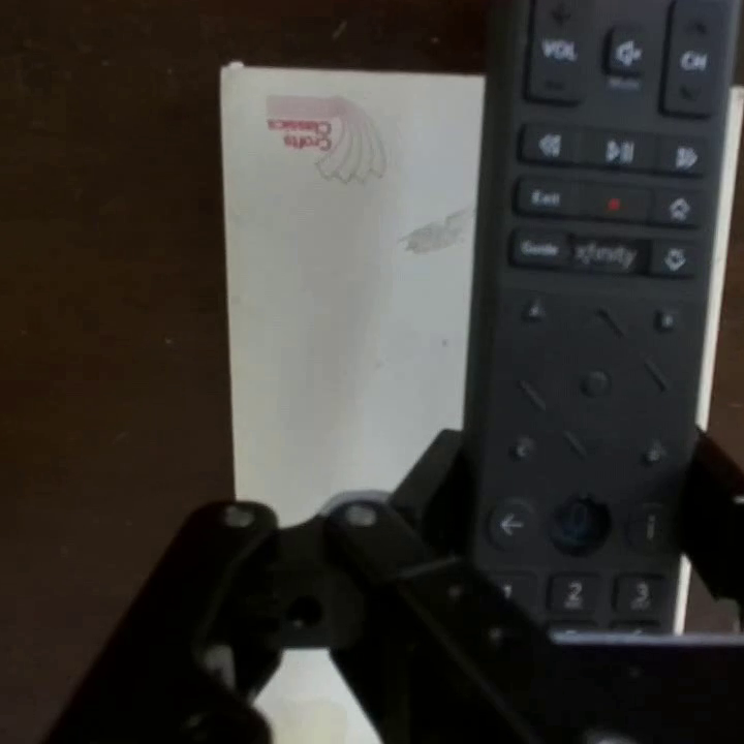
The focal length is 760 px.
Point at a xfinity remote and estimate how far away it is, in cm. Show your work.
Pixel: (608, 68)
Endpoints: (472, 298), (706, 322)
Size in pixels = sqrt((706 - 472)^2 + (322 - 298)^2) = 235 px
Actual size: about 4.5 cm
Depth = focal length * actual size / size in pixels = 760 * 4.5 / 235 = 14.6 cm
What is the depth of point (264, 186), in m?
0.184
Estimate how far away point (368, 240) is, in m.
0.188
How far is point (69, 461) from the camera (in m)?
0.200
